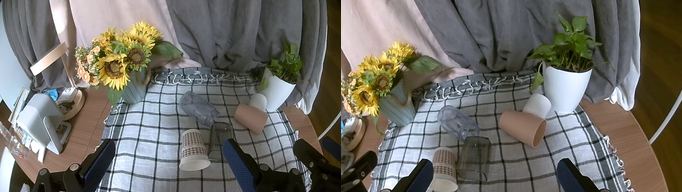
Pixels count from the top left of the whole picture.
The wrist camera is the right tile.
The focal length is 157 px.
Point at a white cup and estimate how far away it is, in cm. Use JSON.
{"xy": [537, 105], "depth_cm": 40.2}
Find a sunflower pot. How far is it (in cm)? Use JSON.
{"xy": [397, 107], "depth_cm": 43.9}
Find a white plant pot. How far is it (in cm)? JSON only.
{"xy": [565, 87], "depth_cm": 36.3}
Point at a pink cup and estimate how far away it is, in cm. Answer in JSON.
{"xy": [523, 127], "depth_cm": 35.6}
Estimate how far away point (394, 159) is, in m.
0.404
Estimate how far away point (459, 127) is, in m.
0.460
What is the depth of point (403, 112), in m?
0.469
